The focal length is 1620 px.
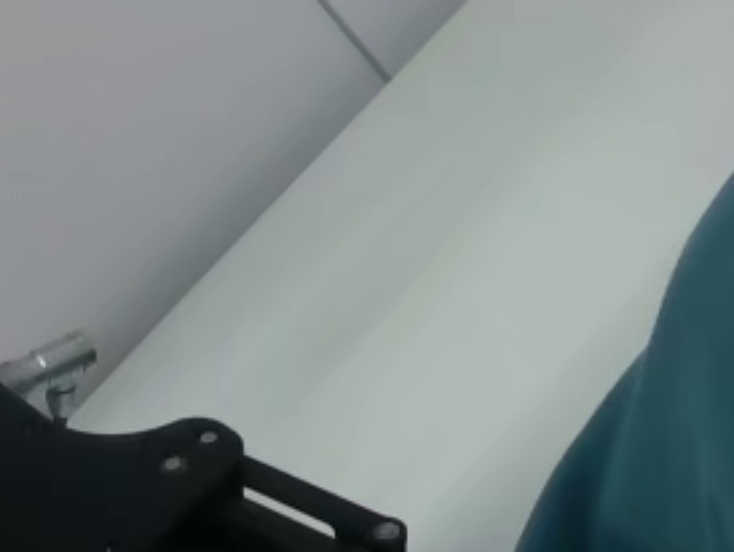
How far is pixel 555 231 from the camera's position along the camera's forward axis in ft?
1.884

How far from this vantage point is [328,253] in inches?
28.25

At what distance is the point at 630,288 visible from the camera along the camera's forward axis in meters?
0.505

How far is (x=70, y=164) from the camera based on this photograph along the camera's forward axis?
814 millimetres

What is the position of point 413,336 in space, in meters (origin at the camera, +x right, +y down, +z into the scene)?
(0.017, 0.022, 0.591)

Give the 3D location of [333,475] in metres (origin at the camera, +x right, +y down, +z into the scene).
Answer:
(-0.012, 0.069, 0.554)

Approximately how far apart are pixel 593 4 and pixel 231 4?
0.203 metres

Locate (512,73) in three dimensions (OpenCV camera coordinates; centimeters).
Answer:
(6.4, -8.8, 71.6)

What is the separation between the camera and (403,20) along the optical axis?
33.71 inches

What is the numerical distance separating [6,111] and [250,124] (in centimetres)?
12.2

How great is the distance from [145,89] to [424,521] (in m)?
0.391

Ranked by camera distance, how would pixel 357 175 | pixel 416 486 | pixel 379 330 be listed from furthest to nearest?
pixel 357 175, pixel 379 330, pixel 416 486

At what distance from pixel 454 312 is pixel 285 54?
0.966 ft

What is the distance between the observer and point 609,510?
349 millimetres

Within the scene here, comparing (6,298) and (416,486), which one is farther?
(6,298)

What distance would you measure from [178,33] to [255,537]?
547 millimetres

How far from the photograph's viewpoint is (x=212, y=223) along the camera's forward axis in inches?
33.19

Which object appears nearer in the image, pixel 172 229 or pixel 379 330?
pixel 379 330

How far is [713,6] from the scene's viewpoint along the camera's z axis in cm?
61.8

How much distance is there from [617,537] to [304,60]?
530mm

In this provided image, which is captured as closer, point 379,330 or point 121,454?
point 121,454

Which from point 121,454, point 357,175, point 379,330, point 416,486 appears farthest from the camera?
point 357,175

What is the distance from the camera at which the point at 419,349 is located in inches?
22.83
